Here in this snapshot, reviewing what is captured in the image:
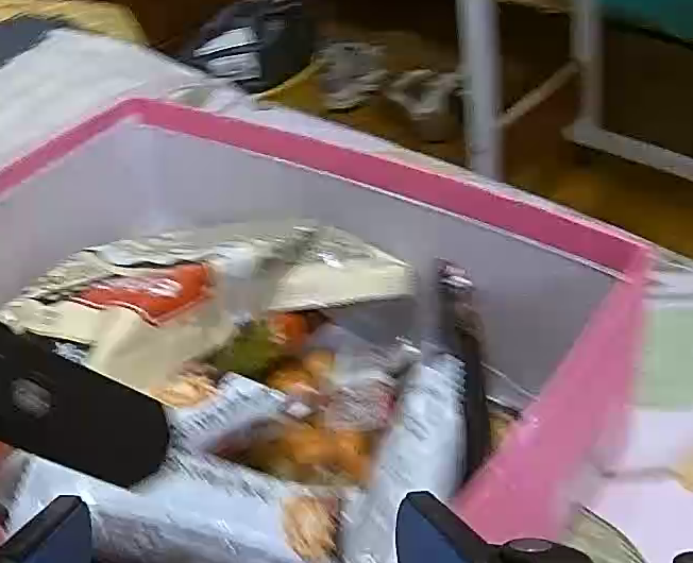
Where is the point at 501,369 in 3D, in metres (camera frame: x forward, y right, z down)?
(0.342, 0.068, 0.037)

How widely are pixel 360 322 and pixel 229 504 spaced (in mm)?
149

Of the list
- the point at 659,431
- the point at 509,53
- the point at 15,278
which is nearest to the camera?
the point at 659,431

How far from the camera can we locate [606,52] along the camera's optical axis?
135.8 cm

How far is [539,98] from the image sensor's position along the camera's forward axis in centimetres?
111.6

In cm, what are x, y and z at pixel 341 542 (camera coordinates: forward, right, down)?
(22.5, 0.0, 7.6)

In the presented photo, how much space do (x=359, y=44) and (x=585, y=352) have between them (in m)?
1.468

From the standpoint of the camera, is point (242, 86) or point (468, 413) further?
point (242, 86)

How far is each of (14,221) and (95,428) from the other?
0.277m

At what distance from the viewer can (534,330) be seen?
31.6cm

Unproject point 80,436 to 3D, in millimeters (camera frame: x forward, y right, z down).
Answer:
(130, -46, 27)

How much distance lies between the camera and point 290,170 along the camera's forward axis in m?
0.361

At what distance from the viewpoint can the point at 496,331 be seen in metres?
0.331

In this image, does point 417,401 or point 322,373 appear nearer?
point 417,401

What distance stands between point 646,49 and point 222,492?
139.9cm

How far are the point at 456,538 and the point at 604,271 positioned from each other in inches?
7.26

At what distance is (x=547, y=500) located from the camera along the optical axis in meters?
0.246

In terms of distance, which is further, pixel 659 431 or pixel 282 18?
pixel 282 18

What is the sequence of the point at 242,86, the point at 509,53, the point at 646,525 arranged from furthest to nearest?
the point at 509,53 → the point at 242,86 → the point at 646,525

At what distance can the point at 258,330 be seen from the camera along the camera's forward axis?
1.046ft

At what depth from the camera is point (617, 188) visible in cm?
123.1

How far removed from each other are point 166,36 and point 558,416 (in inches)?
42.87

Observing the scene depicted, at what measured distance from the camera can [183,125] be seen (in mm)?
396
